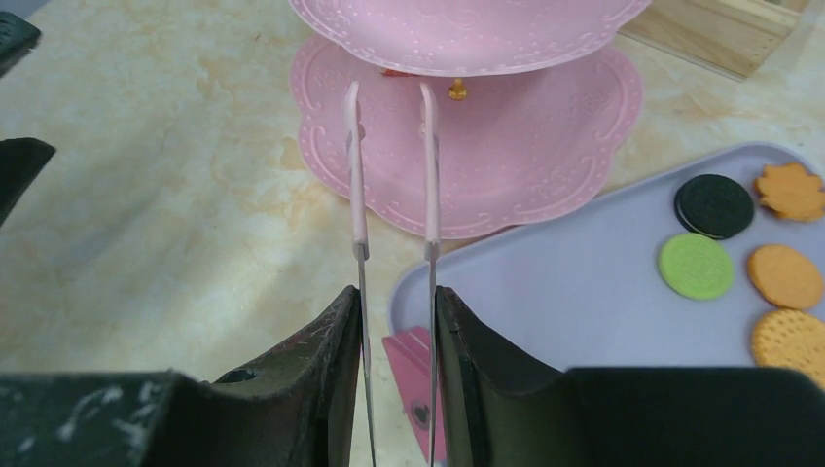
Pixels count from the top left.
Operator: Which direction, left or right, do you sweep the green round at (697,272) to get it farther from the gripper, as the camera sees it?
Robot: right
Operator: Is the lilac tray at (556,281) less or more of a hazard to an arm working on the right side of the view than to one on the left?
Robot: more
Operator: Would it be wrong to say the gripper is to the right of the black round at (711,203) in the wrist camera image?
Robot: yes
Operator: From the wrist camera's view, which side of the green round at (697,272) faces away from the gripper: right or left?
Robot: right
